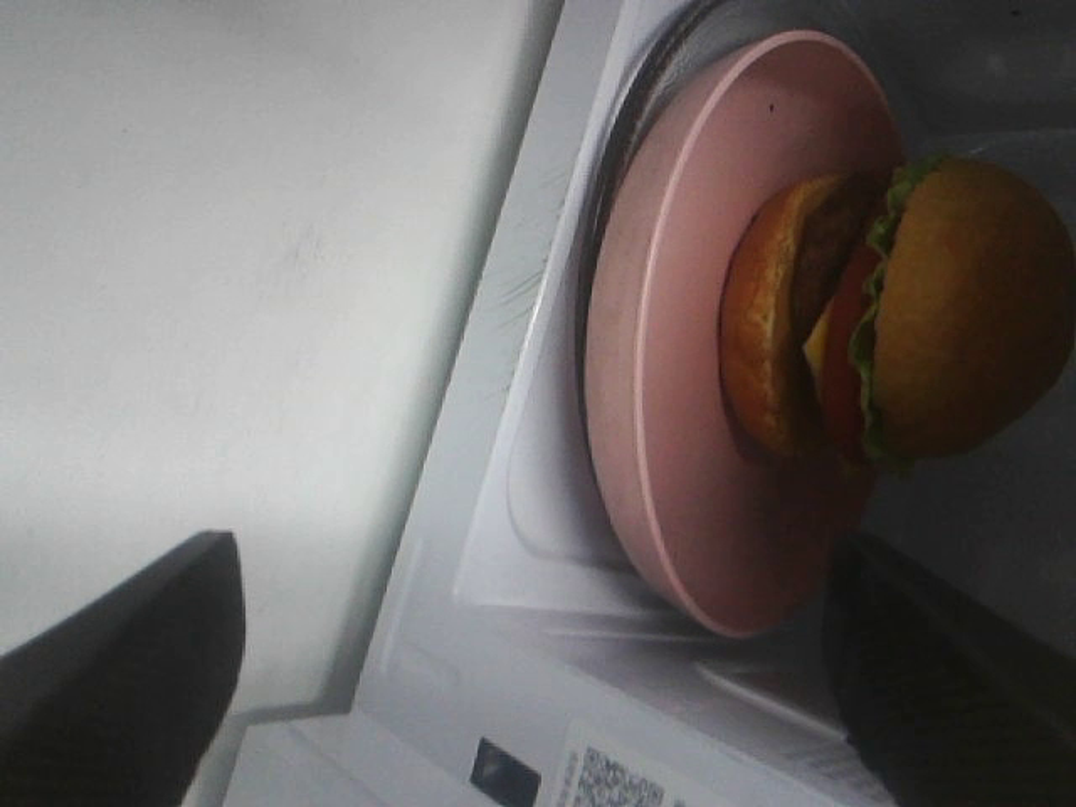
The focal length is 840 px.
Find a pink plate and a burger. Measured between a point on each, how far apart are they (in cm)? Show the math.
Pink plate: at (727, 528), depth ~ 31.8 cm
Burger: at (898, 306), depth ~ 26.0 cm
Offset across the image ~ 8.9 cm
Depth offset = 31.8 - 26.0 = 5.8 cm
Total distance = sqrt(offset across the image**2 + depth offset**2) = sqrt(8.9**2 + 5.8**2) = 10.6 cm
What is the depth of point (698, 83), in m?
0.25
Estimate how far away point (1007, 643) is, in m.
0.09
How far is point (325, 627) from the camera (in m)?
0.26
